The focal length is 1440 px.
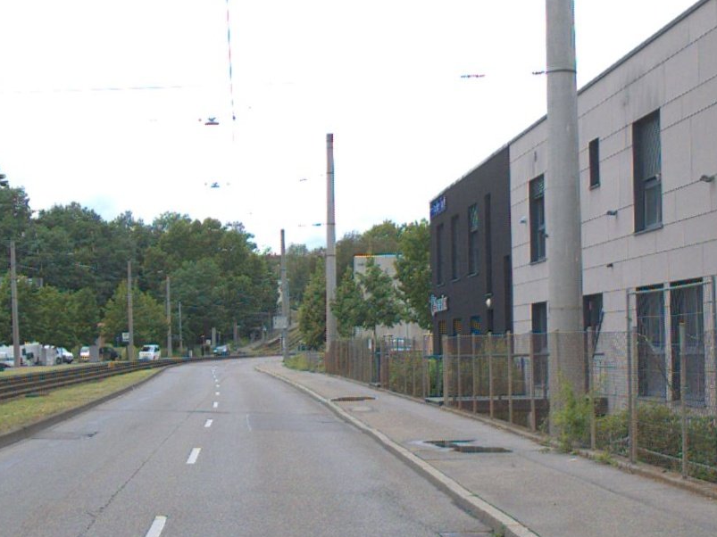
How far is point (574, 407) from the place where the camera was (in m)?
20.3

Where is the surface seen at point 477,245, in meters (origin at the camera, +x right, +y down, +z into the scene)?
(4.35, -0.77, 53.37)

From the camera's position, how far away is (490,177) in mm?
48761

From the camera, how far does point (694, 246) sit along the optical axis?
2799 centimetres

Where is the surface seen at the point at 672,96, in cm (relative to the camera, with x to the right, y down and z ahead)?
(623, -324, 2926)

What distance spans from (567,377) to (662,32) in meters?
11.0

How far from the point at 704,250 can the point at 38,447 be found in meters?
12.9

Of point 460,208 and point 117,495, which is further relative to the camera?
point 460,208

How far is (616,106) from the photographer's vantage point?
33275mm

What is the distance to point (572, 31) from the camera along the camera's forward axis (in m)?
25.4

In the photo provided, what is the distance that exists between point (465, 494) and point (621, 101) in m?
18.9

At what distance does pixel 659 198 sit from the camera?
30.7 meters

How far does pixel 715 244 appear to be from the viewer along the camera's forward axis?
88.0 feet

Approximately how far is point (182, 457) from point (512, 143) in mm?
26658

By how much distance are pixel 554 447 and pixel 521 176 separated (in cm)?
2420

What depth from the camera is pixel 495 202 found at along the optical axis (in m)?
48.0

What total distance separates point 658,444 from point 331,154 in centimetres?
5996

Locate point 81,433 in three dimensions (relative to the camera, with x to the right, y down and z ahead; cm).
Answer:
(-497, 283, 2555)

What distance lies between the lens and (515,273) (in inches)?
1766
